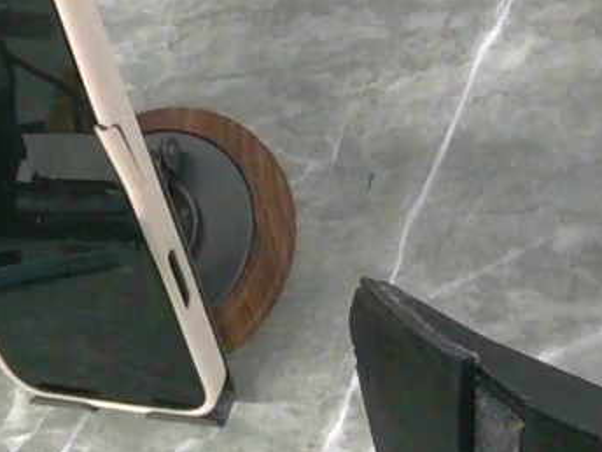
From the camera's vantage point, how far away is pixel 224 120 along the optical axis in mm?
262

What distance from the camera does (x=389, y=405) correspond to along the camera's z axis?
13.0cm

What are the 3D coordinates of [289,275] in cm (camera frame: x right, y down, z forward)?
(-0.5, 1.6, 24.8)

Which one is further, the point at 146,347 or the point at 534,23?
the point at 534,23

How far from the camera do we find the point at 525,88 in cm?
24.8

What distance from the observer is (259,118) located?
266 mm

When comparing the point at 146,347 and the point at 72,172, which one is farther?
the point at 146,347

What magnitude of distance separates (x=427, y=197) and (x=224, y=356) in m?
0.080

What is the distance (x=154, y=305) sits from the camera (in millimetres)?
196

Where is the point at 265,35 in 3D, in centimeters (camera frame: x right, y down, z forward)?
(-1.4, -6.8, 27.4)

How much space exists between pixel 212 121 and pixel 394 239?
0.240 feet

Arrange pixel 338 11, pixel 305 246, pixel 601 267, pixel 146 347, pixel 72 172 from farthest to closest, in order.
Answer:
pixel 338 11
pixel 305 246
pixel 601 267
pixel 146 347
pixel 72 172

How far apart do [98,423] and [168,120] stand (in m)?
0.108

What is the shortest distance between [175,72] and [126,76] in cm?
2.1

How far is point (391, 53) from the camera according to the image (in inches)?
10.29

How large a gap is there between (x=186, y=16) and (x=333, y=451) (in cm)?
16.4

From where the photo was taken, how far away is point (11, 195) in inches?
7.13

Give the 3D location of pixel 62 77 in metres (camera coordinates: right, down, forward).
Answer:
(-0.051, -0.031, 0.155)

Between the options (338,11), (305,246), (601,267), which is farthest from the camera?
(338,11)

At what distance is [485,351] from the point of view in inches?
4.27

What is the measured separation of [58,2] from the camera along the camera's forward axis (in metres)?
0.141

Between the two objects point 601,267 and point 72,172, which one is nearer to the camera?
point 72,172
